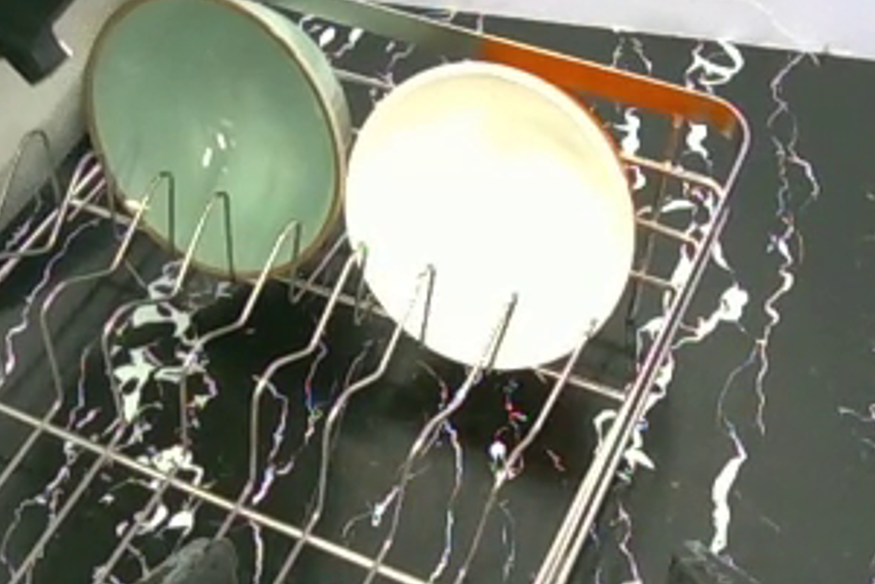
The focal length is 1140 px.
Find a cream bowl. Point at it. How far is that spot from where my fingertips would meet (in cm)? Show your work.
Where the fingertips would meet: pixel (436, 570), depth: about 14.9 cm
Cream bowl: pixel (486, 204), depth: about 44.6 cm
Ahead = object depth - fingertip depth = 44.6 - 14.9 = 29.7 cm
Right of the fingertips: about 1.6 cm
Down from the fingertips: about -10.4 cm
Total distance = sqrt(ahead^2 + right^2 + down^2) = sqrt(29.7^2 + 1.6^2 + (-10.4)^2) = 31.5 cm
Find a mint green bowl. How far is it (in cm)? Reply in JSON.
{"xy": [210, 91], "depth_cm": 45.8}
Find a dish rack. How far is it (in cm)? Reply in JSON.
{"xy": [216, 393], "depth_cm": 49.5}
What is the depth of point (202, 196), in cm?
48.4
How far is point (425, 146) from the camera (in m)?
0.441
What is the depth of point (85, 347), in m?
0.511
